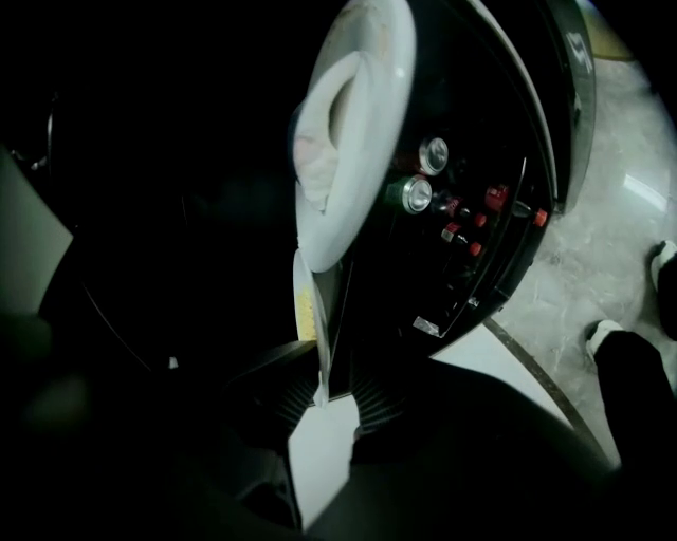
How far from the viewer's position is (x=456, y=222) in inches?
12.88

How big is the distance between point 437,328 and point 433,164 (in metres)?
0.264

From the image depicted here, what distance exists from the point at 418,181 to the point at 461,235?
0.702 feet

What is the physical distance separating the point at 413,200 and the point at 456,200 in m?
0.193

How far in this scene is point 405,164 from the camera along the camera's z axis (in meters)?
0.204

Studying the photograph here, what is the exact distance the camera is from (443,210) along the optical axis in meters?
0.247

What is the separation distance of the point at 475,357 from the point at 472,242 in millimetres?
335

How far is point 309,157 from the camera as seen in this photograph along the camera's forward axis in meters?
0.063

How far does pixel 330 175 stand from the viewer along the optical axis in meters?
0.067

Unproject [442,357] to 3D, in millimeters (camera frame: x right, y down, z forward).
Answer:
(282, 242, 347)

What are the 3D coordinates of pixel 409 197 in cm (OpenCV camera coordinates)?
(11.0, -10.6, 21.8)

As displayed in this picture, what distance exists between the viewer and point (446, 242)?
0.348 metres

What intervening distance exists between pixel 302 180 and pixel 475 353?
59.4 centimetres

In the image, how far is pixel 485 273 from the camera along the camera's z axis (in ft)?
0.560

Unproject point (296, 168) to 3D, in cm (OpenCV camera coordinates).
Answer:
(-1.9, -4.6, 6.6)

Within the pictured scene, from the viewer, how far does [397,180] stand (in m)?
0.224

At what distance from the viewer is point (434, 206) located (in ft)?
0.801
